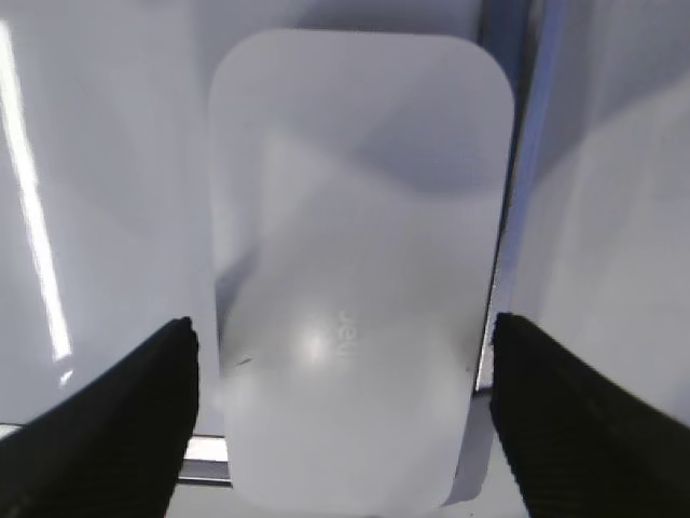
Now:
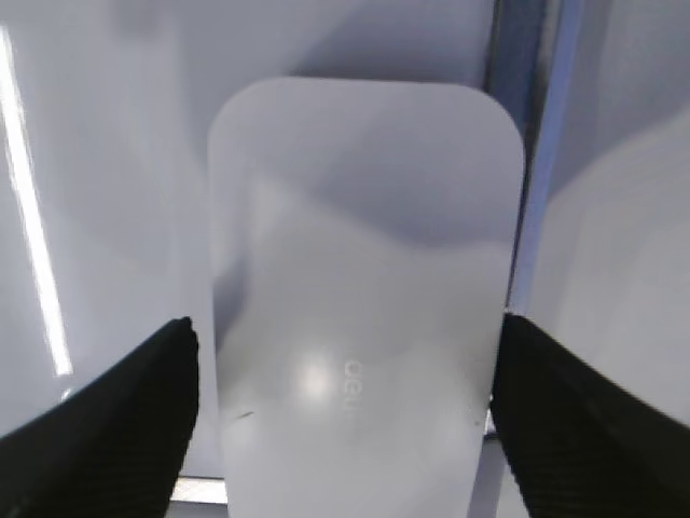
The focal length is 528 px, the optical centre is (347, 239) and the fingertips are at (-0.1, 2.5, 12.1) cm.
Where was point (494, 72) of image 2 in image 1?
[487, 29]
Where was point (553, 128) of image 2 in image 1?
[544, 87]
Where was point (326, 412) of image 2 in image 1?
[322, 367]
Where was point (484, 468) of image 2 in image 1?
[474, 425]
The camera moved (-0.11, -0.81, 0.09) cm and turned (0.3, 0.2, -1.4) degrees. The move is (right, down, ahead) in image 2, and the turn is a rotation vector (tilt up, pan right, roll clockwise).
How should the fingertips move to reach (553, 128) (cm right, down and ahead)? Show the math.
Same point in image 1: (544, 87)
Lens distortion: small
Corrected for the turn = (544, 87) rotated by (-0.3, -0.2, 1.4) degrees = (545, 95)
Parallax in y = 95 - 128 = -33 px
Pixels from centre = 95 - 239 = -144 px
Depth = (focal length · move down - pixels from centre · move ahead) / parallax = (528 · (-0.81) - (-144) · 0.09) / (-33) = (-427.68 - (-12.96)) / (-33) = -414.72 / (-33) = 12.6 cm
Right of the camera = (x - centre x) · depth / focal length = (553 - 347) · 12.6 / 528 = 4.9 cm
Down from the camera = (y - centre y) · depth / focal length = (128 - 239) · 12.6 / 528 = -2.6 cm
From the fingertips = (right, down, depth) - fingertips = (4.9, -2.6, 12.6) - (-0.1, 2.5, 12.1) = (5.0, -5.1, 0.5) cm
If I closed now, would that point be between the fingertips? no
